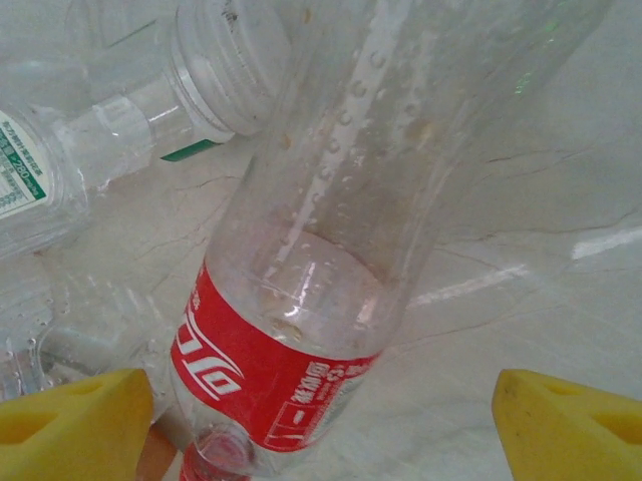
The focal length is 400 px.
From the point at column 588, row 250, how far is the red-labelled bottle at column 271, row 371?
4.0in.
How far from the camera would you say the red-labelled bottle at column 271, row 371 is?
4.1in.
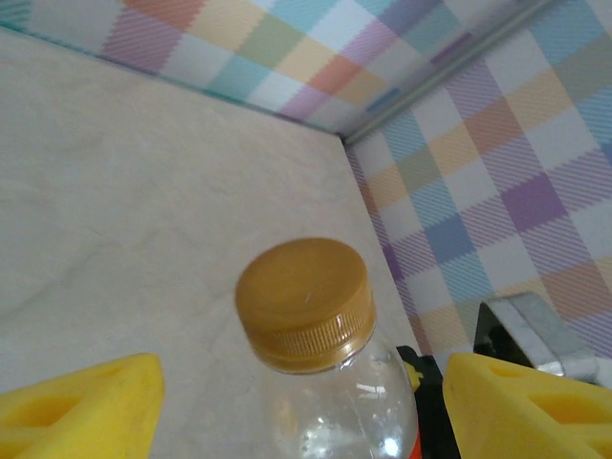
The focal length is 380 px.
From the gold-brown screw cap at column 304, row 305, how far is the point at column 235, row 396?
15.7in.
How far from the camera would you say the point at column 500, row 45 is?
29.4in.
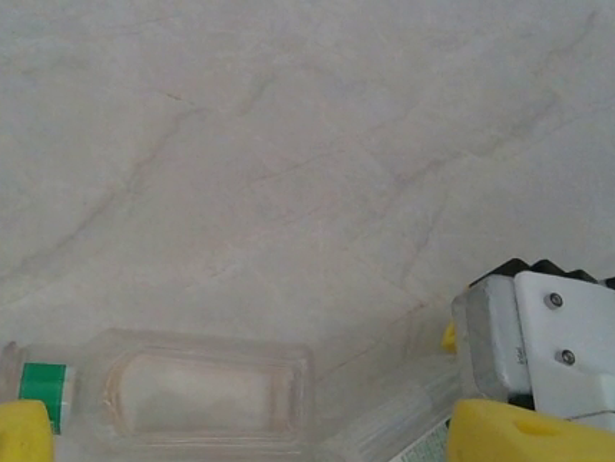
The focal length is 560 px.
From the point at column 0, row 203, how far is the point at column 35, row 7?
5.2in.
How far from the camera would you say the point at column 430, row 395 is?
10.9in.
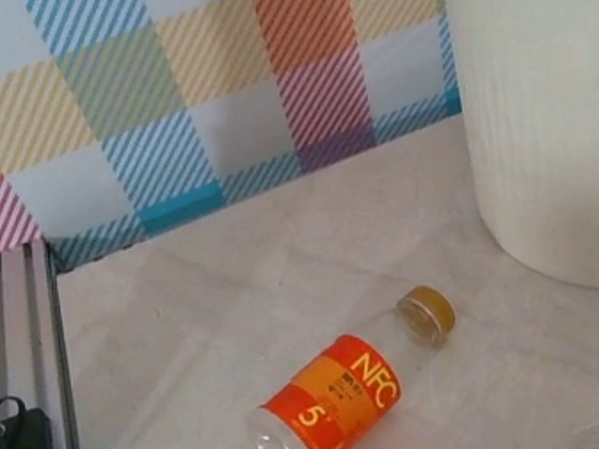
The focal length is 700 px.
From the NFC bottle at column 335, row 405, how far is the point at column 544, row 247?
7.9in.
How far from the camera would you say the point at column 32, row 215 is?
27.1in.
